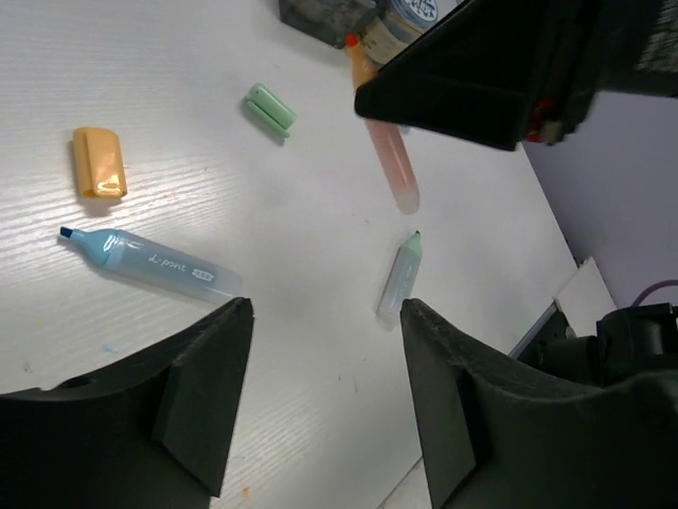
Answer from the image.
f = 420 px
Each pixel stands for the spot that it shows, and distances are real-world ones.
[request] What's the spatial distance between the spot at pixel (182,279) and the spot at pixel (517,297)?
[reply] Roughly 16.0 inches
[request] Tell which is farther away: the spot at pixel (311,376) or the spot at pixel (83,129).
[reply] The spot at pixel (311,376)
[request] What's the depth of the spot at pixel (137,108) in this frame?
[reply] Roughly 10.5 inches
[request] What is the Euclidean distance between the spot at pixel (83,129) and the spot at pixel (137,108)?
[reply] Roughly 1.8 inches
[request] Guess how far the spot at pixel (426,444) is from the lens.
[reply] Roughly 4.5 inches
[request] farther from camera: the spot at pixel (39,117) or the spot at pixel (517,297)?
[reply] The spot at pixel (517,297)
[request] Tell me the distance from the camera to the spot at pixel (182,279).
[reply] Roughly 9.6 inches
